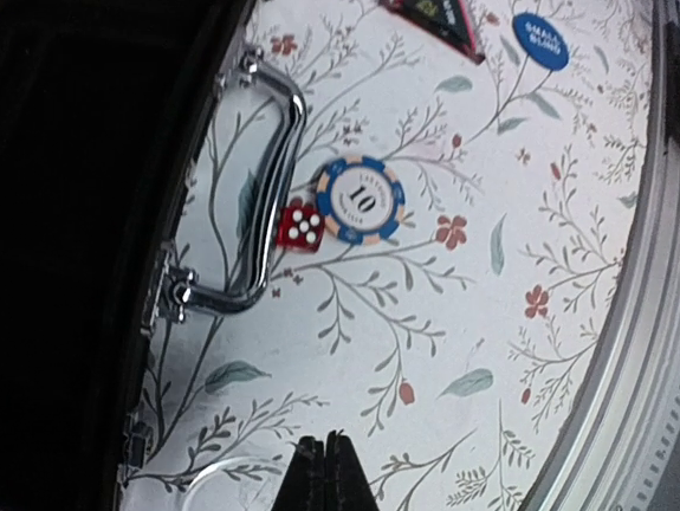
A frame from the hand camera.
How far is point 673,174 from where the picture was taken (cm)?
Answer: It's roughly 25.4 centimeters from the lens.
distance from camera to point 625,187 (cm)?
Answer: It's 23.1 centimeters away.
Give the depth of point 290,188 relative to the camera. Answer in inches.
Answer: Its depth is about 6.7 inches.
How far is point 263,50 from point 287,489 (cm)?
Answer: It's about 18.2 centimeters.
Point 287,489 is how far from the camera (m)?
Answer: Maybe 0.069 meters.
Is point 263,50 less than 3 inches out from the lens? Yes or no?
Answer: No.
